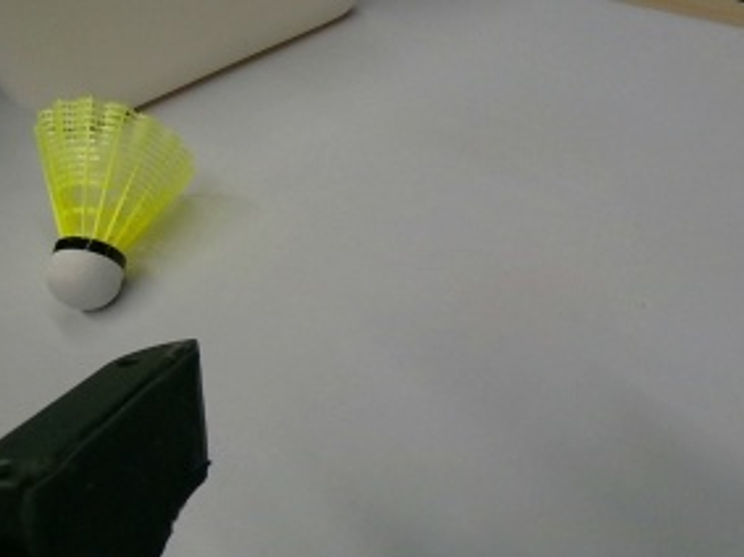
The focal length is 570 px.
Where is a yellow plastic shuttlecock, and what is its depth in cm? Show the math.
Pixel: (116, 164)
Edges: (109, 100), (124, 268)
Span in the image = sqrt((124 - 109)^2 + (268 - 100)^2) = 169 px
Real span: about 7.0 cm
Depth = focal length * real span / span in the image = 570 * 7.0 / 169 = 23.6 cm
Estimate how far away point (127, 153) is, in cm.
23.8
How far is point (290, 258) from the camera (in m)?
0.246
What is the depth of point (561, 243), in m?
0.232
